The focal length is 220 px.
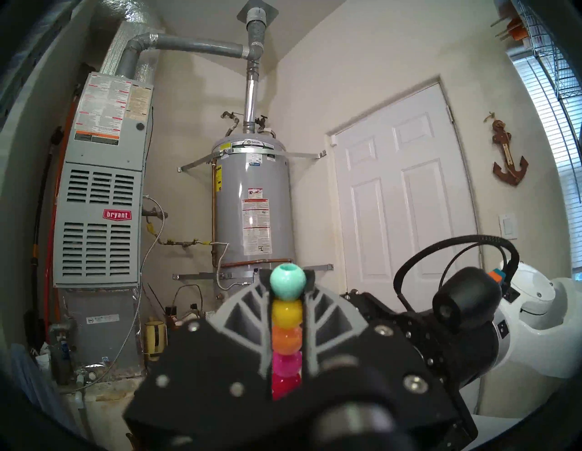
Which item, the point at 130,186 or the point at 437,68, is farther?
the point at 437,68

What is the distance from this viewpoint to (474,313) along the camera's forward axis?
0.115 meters

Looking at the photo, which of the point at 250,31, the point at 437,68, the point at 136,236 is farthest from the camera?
the point at 250,31

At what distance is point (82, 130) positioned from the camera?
78.7 cm

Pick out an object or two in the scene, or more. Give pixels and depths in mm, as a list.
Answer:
- teal end bead [286,285]: 101 mm

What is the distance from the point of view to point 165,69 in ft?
5.887

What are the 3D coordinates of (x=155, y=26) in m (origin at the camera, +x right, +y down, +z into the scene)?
(-1.002, -1.478, 1.280)

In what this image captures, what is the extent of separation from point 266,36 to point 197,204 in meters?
1.785

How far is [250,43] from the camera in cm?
157.6

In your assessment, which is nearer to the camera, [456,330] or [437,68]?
[456,330]

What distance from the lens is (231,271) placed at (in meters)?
1.423

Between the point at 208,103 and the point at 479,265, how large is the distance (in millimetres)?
2461

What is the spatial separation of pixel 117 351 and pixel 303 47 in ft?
8.986

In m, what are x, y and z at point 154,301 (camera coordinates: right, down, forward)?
(-0.976, 0.551, 1.478)

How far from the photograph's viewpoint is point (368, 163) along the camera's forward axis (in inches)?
55.80

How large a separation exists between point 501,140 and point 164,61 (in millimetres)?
2614

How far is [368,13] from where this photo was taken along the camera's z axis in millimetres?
1399

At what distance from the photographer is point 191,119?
6.293ft
